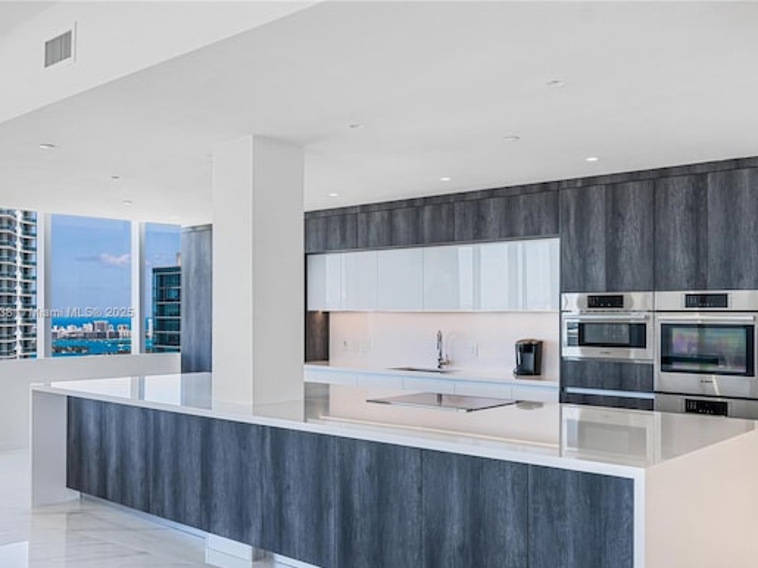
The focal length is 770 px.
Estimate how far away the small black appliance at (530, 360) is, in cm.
621.5
